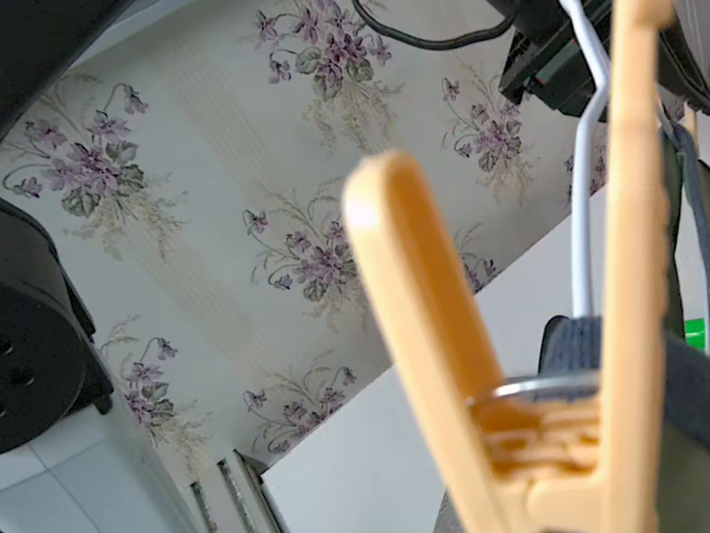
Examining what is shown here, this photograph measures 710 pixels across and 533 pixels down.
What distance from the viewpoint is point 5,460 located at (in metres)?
0.30

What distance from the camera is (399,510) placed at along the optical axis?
0.61m

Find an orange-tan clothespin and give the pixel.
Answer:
(533,458)

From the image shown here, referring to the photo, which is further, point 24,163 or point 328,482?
point 328,482

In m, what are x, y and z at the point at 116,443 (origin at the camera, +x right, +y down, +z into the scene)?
(-0.089, 0.067, 0.316)

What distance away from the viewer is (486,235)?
796 millimetres

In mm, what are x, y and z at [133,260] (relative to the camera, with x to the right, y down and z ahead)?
(-176, -5, 672)

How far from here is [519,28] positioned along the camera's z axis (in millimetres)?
330

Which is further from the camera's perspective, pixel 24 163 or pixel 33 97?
pixel 24 163

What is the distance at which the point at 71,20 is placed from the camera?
25.3 cm

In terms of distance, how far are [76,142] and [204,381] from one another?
237 mm

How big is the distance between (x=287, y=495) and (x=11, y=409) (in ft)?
1.45

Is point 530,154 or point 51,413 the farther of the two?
point 530,154

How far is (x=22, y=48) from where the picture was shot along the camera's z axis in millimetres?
251

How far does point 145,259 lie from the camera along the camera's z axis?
67.5 cm

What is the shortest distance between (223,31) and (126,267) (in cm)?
20.8

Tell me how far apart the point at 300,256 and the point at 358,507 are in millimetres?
240

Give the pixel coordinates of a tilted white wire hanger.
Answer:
(581, 224)

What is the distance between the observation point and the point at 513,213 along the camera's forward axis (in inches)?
31.51
